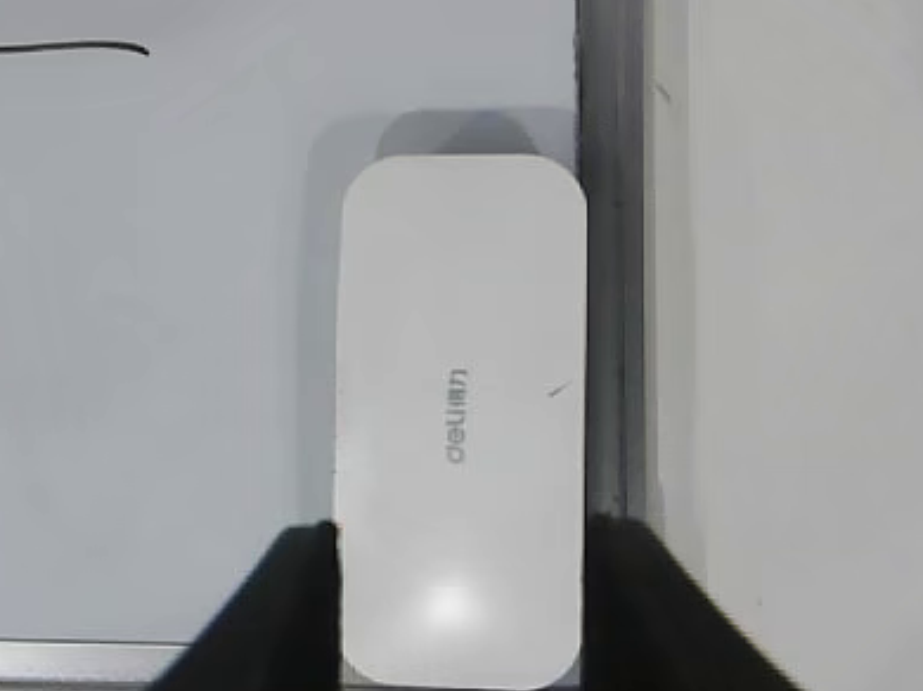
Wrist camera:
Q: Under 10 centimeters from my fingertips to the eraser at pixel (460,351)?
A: No.
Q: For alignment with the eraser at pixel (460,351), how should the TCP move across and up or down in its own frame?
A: 0.5 centimeters to the right, then 4.4 centimeters down.
